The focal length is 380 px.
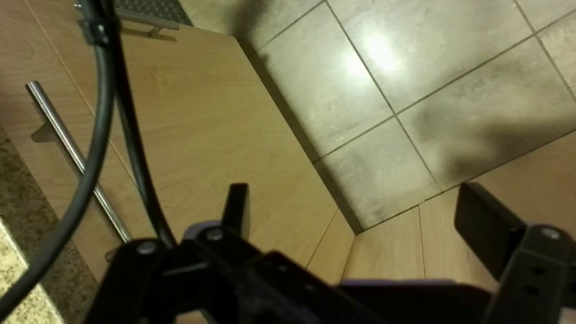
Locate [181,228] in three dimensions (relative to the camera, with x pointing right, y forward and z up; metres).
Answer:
(-0.124, 0.445, -0.078)

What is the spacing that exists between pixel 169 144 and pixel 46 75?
16.3cm

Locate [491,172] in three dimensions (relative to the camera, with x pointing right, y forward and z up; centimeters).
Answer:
(43.6, 83.0, -2.2)

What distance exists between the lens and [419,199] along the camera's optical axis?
0.99 meters

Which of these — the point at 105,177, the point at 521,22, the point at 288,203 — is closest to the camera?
the point at 105,177

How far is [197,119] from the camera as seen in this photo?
1.979 feet

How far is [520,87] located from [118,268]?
0.99 meters

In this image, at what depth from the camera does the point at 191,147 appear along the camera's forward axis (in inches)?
21.62

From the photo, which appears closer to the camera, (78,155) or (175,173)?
(78,155)

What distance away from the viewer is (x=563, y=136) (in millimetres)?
867

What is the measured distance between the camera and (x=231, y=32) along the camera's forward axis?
1.07m

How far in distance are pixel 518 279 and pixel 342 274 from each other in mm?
692

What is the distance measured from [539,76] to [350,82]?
42.5 cm

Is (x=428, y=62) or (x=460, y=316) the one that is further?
(x=428, y=62)

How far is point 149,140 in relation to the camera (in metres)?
0.48

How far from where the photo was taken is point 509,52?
880 millimetres

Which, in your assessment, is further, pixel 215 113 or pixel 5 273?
pixel 215 113

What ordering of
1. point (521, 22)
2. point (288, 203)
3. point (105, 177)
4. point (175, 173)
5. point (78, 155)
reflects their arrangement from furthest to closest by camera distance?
1. point (521, 22)
2. point (288, 203)
3. point (175, 173)
4. point (105, 177)
5. point (78, 155)

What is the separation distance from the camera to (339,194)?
3.457 feet

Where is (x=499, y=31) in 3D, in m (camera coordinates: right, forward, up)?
(0.481, 0.879, 0.298)

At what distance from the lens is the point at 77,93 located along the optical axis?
16.38 inches

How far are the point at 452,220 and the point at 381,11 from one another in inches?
21.10

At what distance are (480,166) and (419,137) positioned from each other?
0.515 feet
